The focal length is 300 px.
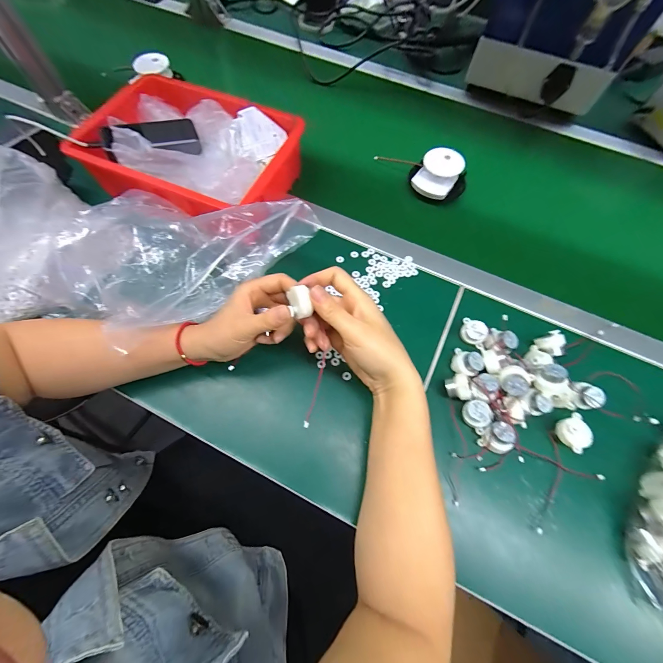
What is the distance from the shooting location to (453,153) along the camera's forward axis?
489 millimetres

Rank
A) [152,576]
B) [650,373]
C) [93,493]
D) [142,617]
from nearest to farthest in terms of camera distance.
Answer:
[142,617] → [152,576] → [93,493] → [650,373]

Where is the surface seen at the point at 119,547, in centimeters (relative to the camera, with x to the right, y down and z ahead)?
(-18.9, 19.2, 26.8)

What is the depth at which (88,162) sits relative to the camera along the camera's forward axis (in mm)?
414

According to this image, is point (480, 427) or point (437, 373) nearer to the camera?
point (480, 427)

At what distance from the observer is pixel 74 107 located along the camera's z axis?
1.785ft

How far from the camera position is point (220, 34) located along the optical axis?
0.73m

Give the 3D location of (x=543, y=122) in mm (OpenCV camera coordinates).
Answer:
(401, -397, 571)

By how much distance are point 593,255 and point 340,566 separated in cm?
69.3

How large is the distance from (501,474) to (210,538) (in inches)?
14.44

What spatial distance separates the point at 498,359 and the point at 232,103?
1.819 ft

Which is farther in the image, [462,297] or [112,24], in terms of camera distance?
[112,24]

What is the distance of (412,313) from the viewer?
429 mm

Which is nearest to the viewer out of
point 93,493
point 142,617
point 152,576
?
point 142,617

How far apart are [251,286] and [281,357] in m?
0.12

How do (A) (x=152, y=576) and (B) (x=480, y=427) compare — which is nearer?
(A) (x=152, y=576)

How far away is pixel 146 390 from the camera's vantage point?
380 mm

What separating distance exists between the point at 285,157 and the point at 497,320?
375 millimetres

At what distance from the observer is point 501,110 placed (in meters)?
0.59

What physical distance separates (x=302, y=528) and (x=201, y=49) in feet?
3.64

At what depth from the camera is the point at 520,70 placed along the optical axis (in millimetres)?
566

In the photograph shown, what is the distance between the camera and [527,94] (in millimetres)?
598

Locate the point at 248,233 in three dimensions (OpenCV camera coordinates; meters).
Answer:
(-0.087, -0.103, 0.317)
